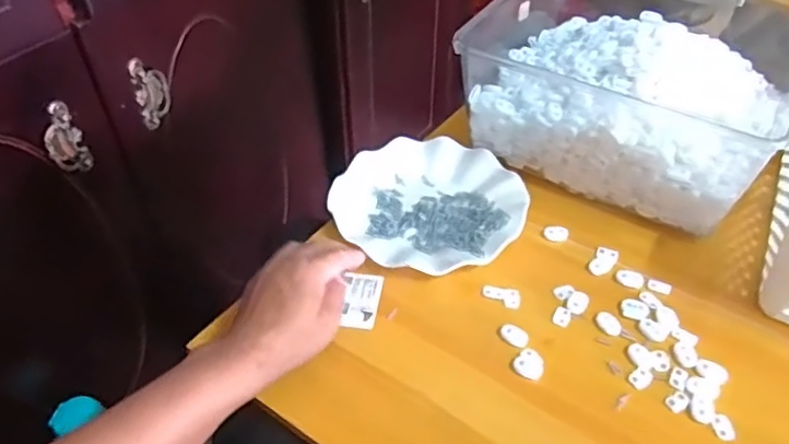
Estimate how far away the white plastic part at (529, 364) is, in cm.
51.1
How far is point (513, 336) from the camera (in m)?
0.524
